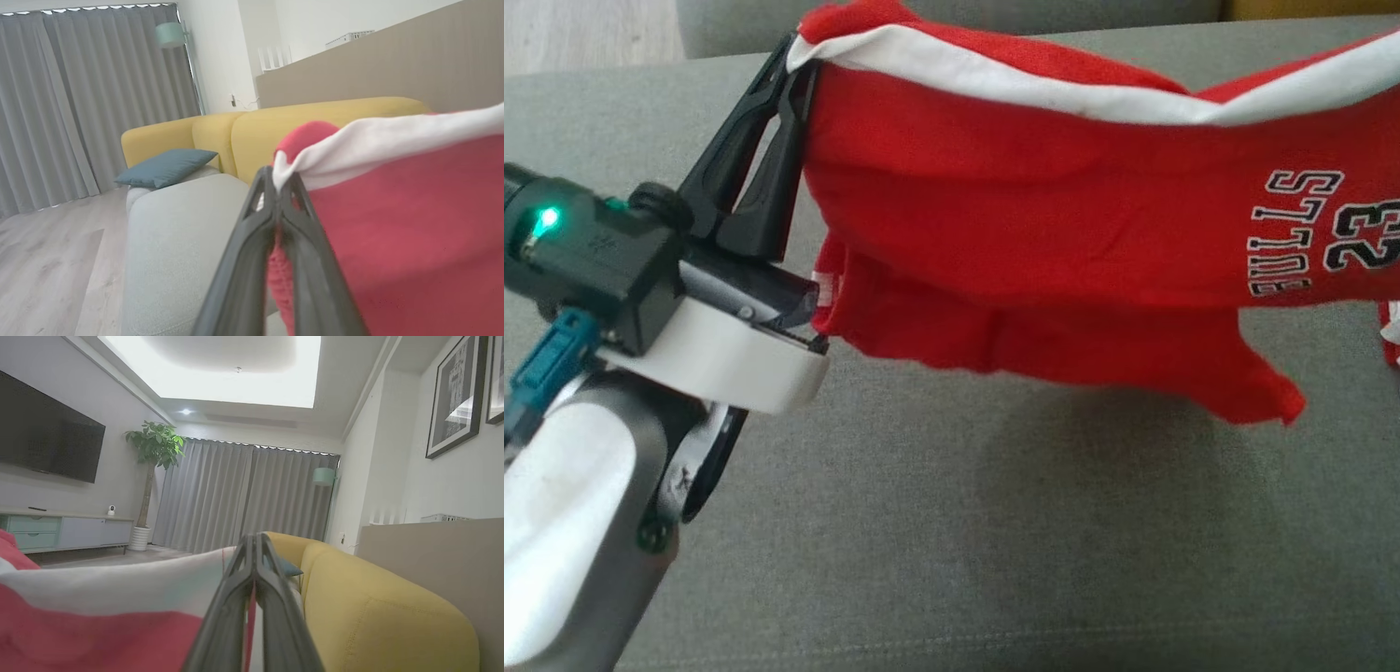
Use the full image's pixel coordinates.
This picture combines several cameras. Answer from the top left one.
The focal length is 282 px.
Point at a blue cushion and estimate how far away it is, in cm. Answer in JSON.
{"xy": [166, 167], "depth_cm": 166.7}
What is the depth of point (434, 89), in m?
0.806
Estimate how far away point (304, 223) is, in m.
0.077
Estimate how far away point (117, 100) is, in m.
3.309
